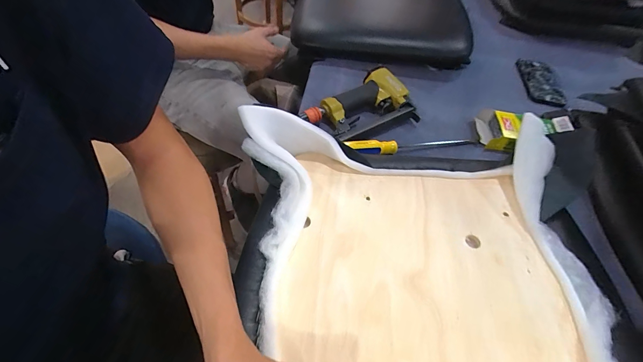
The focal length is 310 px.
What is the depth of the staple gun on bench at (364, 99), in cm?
57.4
